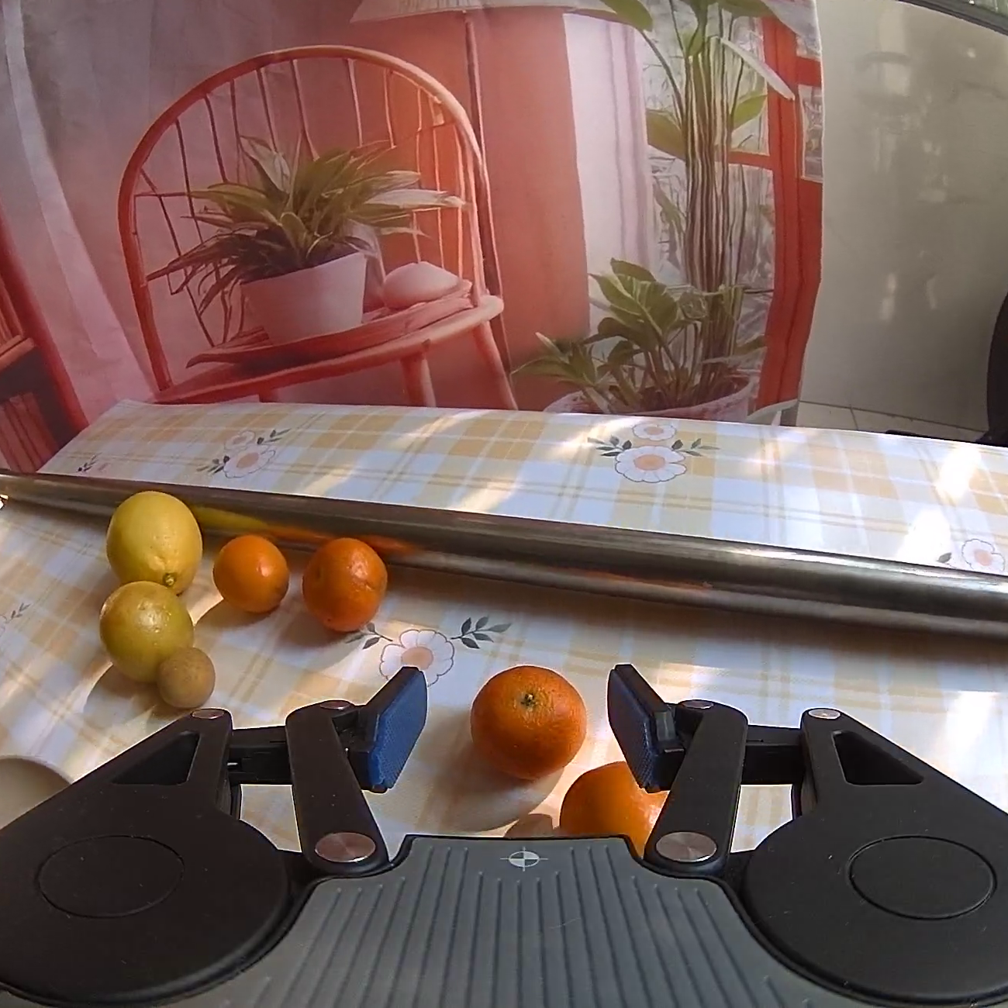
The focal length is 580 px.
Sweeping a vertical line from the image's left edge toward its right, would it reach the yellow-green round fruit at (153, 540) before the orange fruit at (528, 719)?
yes
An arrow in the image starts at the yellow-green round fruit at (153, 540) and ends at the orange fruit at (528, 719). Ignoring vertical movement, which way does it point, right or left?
right
